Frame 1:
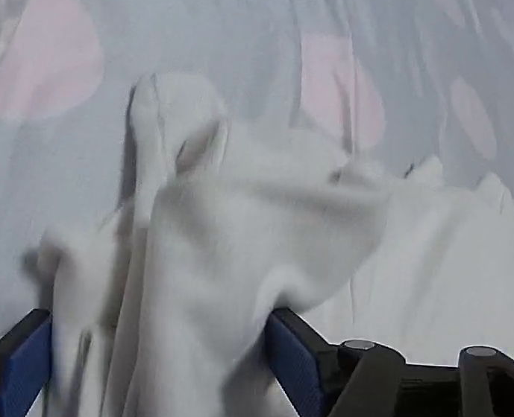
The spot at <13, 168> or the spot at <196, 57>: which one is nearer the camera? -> the spot at <13, 168>
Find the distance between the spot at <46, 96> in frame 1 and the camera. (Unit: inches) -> roughly 6.6 inches
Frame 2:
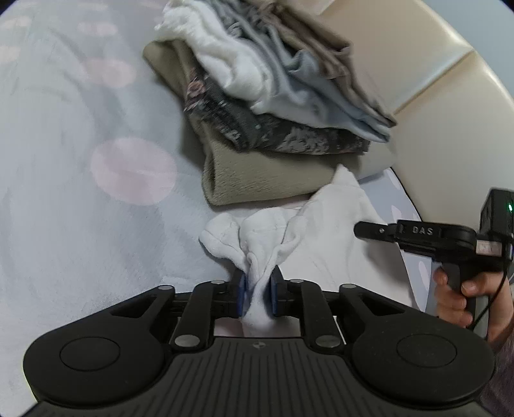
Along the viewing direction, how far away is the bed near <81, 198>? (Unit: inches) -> roughly 5.0 inches
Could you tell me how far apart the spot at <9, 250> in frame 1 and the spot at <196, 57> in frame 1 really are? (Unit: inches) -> roughly 4.6 inches
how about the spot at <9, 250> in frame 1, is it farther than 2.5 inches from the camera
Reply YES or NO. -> YES
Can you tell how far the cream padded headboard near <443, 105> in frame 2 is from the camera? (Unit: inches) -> roughly 20.0 inches
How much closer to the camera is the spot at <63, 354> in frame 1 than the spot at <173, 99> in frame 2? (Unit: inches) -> 3.9 inches
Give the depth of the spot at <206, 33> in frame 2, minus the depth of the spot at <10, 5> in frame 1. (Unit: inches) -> 1.1 inches
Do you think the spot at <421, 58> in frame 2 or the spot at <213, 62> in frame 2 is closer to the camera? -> the spot at <213, 62> in frame 2
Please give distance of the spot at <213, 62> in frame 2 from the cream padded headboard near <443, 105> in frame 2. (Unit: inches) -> roughly 28.6 inches
